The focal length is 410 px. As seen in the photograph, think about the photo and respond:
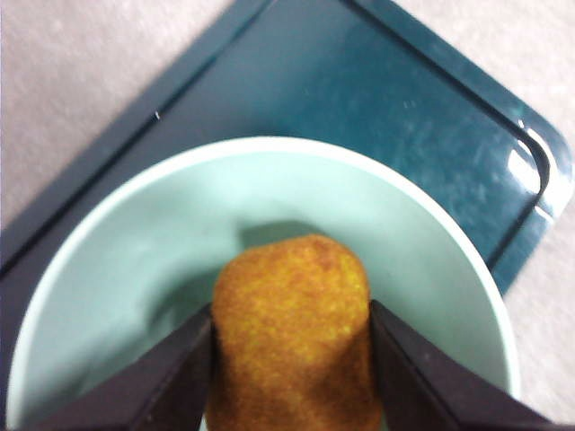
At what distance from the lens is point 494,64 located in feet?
0.62

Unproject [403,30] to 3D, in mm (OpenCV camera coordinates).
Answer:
(48, -82, 181)

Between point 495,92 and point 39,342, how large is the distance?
18.8cm

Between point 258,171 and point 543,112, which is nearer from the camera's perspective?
point 258,171

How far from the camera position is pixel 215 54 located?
173 millimetres

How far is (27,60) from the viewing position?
167mm

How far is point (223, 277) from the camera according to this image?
11.1 centimetres

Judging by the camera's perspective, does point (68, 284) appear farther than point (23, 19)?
No

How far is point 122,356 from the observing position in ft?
0.42

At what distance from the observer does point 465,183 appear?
17.3 cm

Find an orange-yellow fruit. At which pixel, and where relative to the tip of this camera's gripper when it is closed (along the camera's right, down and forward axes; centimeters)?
(292, 331), offset (-0.1, -0.2, -2.4)

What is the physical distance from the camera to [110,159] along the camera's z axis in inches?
6.34

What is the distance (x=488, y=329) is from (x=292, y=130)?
0.10 meters

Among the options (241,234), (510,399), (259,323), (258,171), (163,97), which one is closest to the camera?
(510,399)

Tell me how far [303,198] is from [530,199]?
10.6cm

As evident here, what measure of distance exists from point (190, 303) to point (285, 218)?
0.05 m

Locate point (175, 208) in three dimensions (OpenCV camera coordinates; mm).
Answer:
(-36, -2, 122)

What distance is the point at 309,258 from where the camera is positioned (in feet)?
0.36
